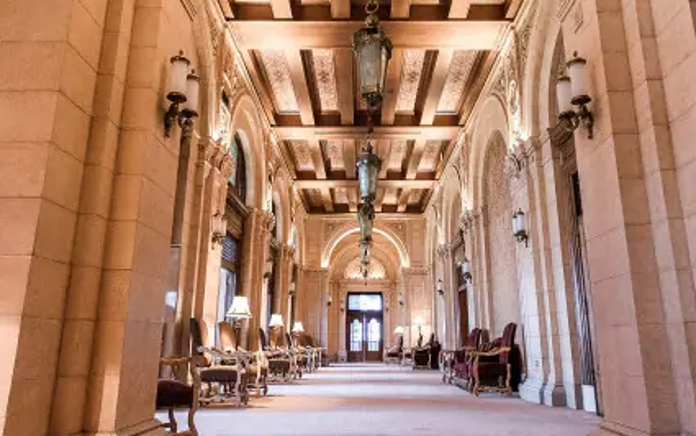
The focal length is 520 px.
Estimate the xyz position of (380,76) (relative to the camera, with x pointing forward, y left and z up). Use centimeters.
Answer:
(388, -25, 108)

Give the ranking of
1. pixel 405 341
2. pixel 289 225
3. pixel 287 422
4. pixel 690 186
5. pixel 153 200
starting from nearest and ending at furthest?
pixel 690 186 → pixel 153 200 → pixel 287 422 → pixel 289 225 → pixel 405 341

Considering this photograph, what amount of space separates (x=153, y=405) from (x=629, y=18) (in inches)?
145

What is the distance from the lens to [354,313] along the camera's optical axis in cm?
2245

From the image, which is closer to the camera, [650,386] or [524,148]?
[650,386]

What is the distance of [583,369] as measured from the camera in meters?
5.90

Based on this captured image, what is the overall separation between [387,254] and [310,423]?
17.0m

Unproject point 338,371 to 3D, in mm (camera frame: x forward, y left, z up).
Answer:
(15117, 258, -4328)

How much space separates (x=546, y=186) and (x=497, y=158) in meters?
3.03

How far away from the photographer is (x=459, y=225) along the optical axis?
12807mm

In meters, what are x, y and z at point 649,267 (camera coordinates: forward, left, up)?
(2.80, -1.65, -0.27)

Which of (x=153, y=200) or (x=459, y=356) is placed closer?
(x=153, y=200)

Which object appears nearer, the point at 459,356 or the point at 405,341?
the point at 459,356

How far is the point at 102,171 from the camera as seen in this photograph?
290 cm

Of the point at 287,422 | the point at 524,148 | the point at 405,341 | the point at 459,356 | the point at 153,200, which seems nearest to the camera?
the point at 153,200

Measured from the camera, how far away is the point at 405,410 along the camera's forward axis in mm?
5870

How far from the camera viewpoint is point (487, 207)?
10.3 meters

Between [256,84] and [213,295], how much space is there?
4.09 m

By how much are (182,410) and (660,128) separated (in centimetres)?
533

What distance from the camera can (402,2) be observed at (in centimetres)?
701

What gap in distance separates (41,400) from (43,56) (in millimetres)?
1662

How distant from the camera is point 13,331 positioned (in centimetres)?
237

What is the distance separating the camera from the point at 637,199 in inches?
114
